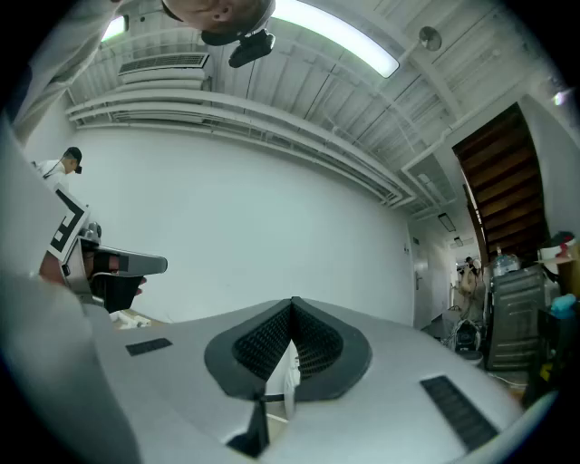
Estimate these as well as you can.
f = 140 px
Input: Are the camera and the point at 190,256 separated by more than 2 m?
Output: no
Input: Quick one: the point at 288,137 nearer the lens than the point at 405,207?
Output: yes
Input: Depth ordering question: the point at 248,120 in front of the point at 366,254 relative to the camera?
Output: yes
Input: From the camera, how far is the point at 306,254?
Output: 1.23 m
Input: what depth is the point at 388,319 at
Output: 1.36 m
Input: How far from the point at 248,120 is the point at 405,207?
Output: 2.98 m
